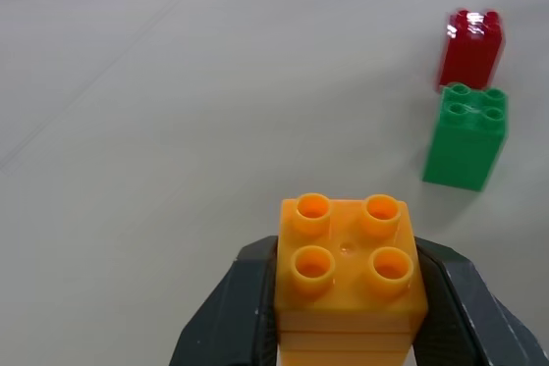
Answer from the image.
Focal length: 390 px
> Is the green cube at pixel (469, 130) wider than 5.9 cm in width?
no
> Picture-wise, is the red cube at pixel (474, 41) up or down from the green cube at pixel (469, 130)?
up
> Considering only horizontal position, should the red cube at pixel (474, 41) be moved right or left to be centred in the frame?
left
